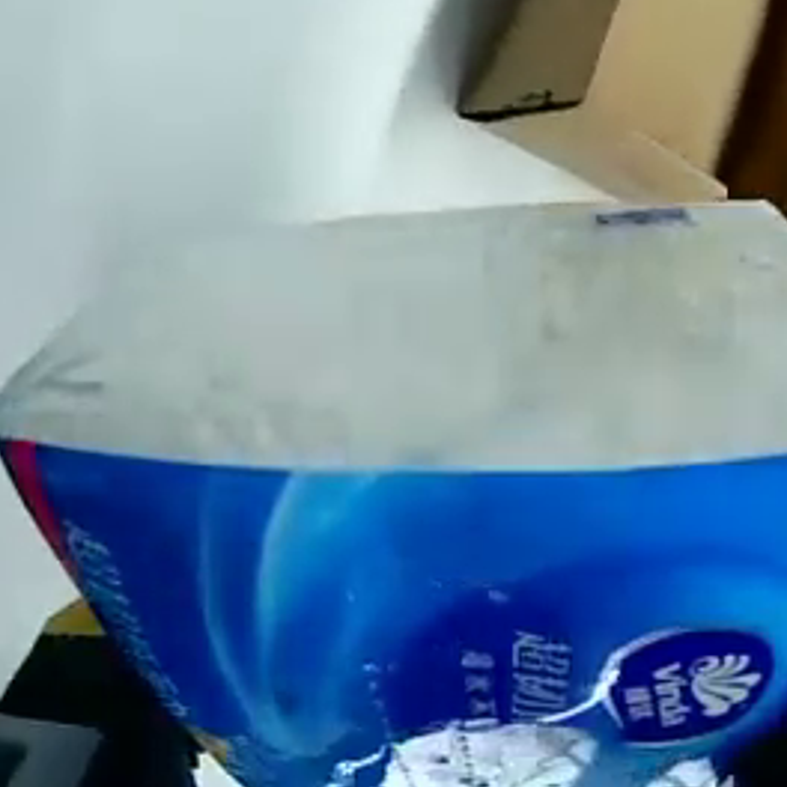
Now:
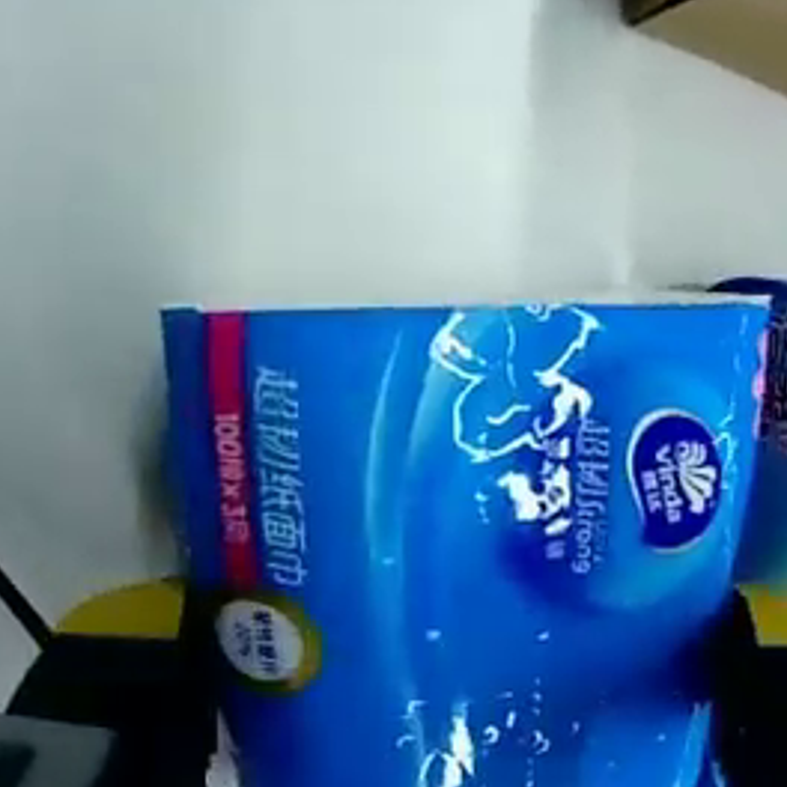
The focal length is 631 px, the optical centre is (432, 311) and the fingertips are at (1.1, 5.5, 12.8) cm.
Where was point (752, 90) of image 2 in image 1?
[568, 179]
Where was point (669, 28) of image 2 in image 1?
[490, 128]
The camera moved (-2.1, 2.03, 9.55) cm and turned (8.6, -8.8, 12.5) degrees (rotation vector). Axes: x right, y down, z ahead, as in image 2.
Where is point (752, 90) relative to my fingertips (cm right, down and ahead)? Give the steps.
In image 1: (568, 179)
Lens distortion: too large to triangulate
Depth by eye: about 16.0 cm
Right of the camera: about 9.4 cm
Down from the camera: about -6.5 cm
From the fingertips = (right, down, depth) - fingertips = (9.4, -6.5, 16.0) - (1.1, 5.5, 12.8) = (8.3, -12.0, 3.2) cm
Would closing now pinch that exact spot? no
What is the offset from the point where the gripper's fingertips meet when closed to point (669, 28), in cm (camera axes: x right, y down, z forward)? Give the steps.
In image 1: (490, 128)
Lens distortion: too large to triangulate
Depth by eye: about 14.4 cm
Right of the camera: about 6.2 cm
Down from the camera: about -7.4 cm
From the fingertips = (right, down, depth) - fingertips = (6.2, -7.4, 14.4) - (1.1, 5.5, 12.8) = (5.1, -12.9, 1.6) cm
Would closing now pinch that exact spot? no
